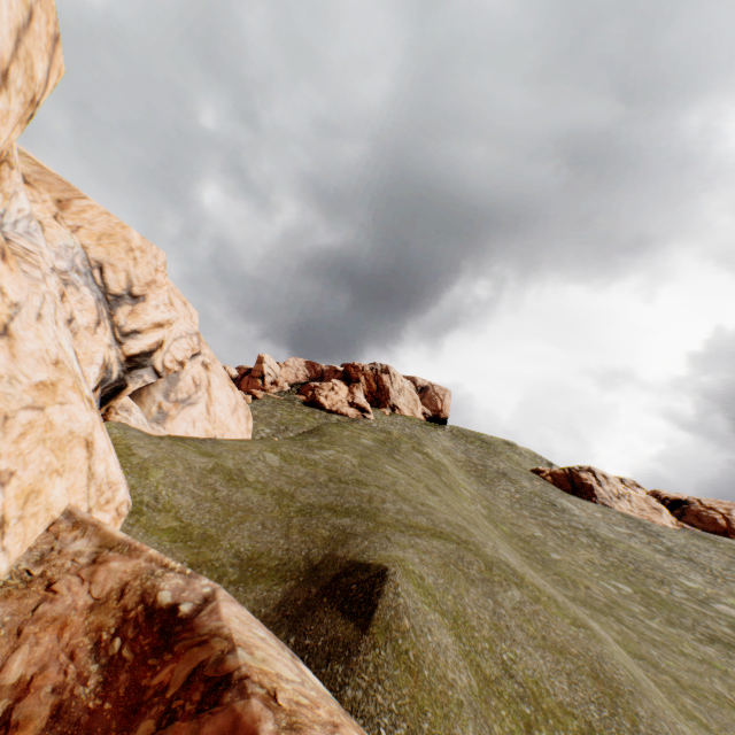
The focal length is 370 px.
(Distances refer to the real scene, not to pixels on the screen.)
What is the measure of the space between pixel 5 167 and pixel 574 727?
13642 mm

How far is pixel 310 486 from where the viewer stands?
1354cm

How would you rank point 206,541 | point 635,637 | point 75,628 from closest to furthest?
point 75,628 → point 206,541 → point 635,637

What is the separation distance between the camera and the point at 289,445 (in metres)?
18.0

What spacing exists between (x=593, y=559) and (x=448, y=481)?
1036 cm

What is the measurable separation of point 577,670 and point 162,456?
12.2m

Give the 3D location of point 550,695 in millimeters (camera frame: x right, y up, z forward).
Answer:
(3144, -5628, 6309)

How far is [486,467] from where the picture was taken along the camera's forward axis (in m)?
47.8

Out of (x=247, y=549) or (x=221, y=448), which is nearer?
(x=247, y=549)

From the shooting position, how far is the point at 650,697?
7.15 metres

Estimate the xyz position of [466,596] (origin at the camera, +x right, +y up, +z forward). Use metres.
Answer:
(2.11, -4.86, 7.80)

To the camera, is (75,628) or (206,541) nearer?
(75,628)

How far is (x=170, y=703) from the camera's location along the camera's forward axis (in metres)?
3.81

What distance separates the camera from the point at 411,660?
5414 mm

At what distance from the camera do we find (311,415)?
58750mm

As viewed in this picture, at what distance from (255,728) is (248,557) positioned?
6013 millimetres

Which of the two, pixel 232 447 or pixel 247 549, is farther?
pixel 232 447

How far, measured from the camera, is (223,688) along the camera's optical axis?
11.8ft

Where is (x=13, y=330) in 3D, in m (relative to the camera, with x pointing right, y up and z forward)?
(-5.41, 0.57, 5.61)

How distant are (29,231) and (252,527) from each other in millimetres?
8670

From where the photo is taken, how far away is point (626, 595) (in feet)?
63.9

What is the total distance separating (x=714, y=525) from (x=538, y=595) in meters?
53.8

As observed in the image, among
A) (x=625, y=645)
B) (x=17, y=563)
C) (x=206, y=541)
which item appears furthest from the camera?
(x=625, y=645)
